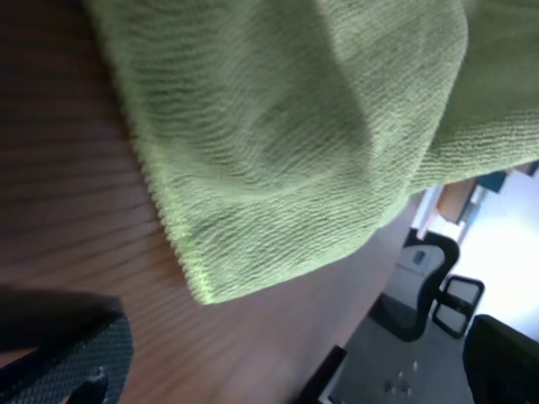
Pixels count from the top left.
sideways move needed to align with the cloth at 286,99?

1 millimeter left

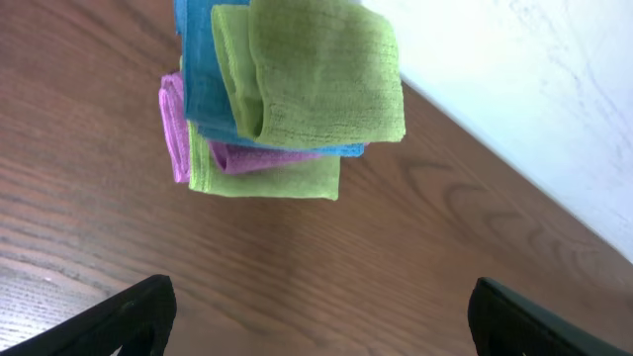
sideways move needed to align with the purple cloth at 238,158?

62 millimeters left

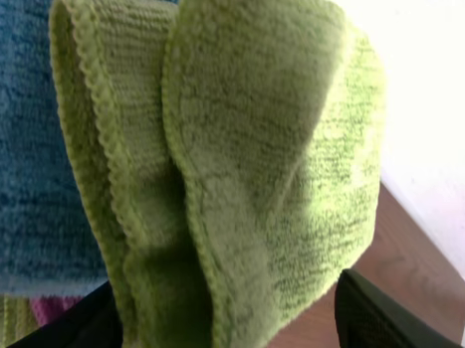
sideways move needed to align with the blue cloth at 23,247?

52 millimeters left

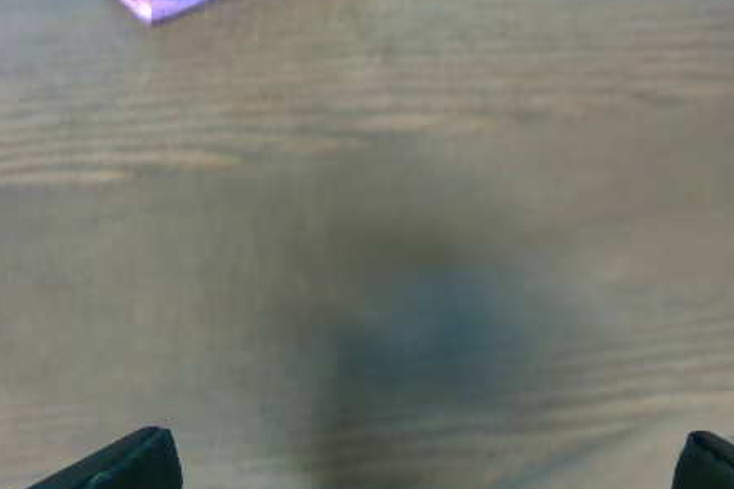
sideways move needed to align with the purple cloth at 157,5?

164 millimeters left

